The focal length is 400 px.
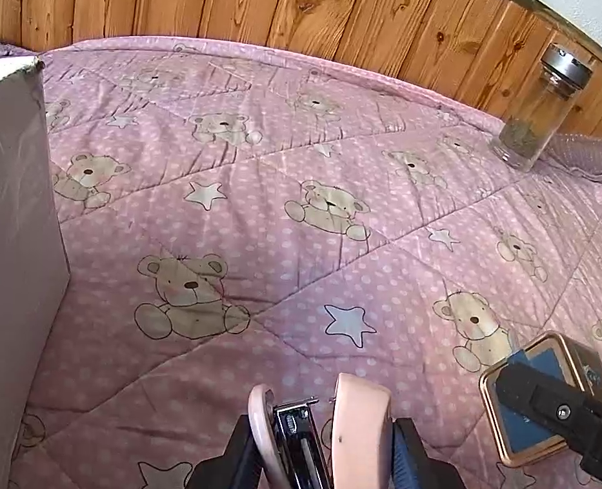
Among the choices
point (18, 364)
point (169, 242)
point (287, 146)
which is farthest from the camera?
point (287, 146)

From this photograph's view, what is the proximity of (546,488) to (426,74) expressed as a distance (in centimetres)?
52.0

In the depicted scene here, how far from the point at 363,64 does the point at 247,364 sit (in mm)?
462

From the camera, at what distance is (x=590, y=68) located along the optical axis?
371 mm

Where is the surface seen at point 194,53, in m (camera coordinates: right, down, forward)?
(-0.139, -0.256, 0.466)

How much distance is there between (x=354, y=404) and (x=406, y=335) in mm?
119

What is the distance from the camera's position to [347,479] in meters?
0.092

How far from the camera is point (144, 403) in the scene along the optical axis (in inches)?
5.96

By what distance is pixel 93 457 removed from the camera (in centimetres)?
12.8

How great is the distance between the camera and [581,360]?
0.130 m

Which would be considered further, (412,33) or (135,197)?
(412,33)

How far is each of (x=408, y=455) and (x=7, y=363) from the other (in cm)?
14.4

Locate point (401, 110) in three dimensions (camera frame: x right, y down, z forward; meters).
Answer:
(0.125, -0.177, 0.483)

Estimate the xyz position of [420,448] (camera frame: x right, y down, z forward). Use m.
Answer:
(0.031, 0.053, 0.090)

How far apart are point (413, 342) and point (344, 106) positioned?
309 millimetres

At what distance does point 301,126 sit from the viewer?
0.368 m

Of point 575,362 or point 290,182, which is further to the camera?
point 290,182

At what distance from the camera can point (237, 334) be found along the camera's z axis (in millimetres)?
189

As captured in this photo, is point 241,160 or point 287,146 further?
point 287,146

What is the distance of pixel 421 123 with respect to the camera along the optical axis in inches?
18.56

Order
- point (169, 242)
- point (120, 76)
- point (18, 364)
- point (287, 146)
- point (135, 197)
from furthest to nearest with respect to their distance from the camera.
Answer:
1. point (120, 76)
2. point (287, 146)
3. point (135, 197)
4. point (169, 242)
5. point (18, 364)

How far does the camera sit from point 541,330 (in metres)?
0.254

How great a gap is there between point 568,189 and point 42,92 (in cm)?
63.4
